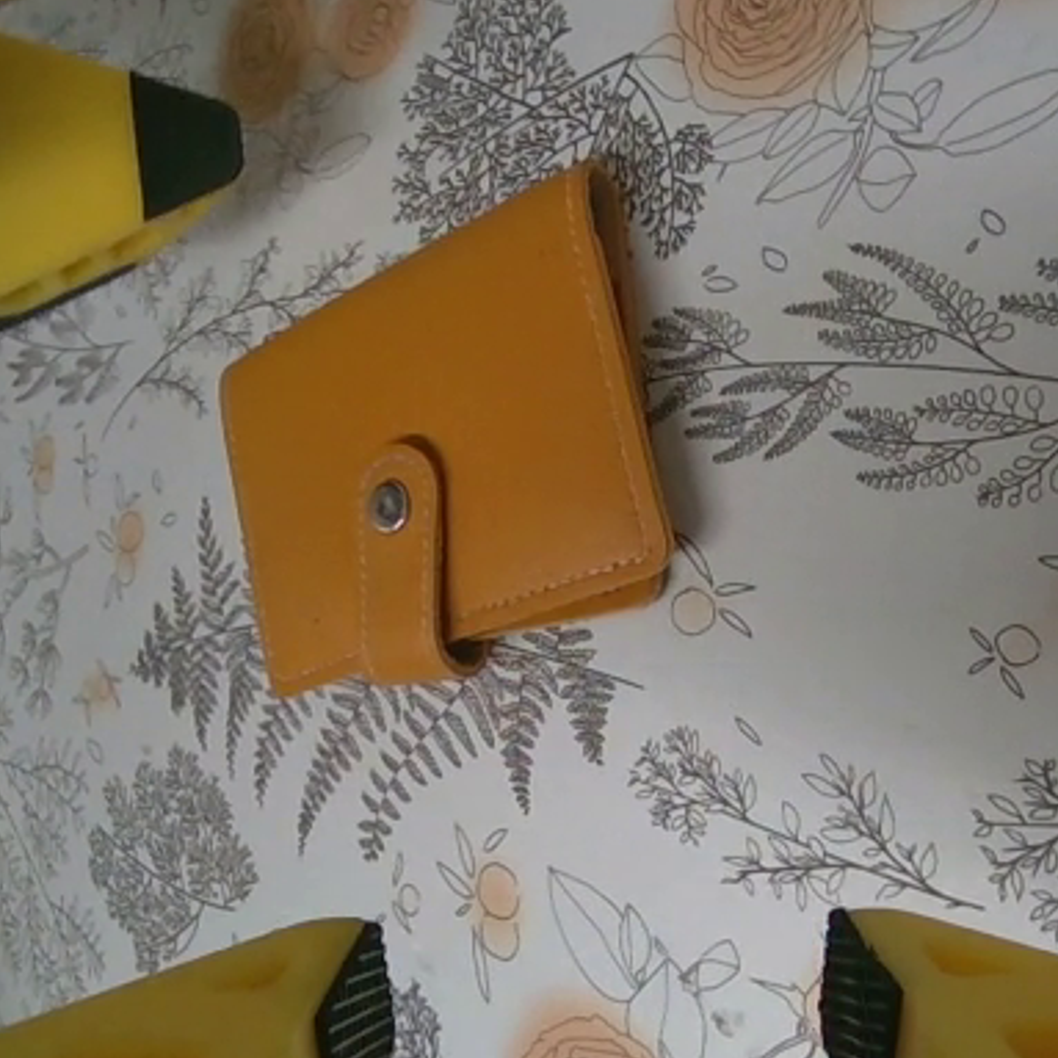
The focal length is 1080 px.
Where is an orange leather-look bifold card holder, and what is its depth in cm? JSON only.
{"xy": [440, 457], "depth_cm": 19.5}
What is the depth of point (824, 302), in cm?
16.7
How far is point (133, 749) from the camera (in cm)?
28.2
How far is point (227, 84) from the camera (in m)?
0.276
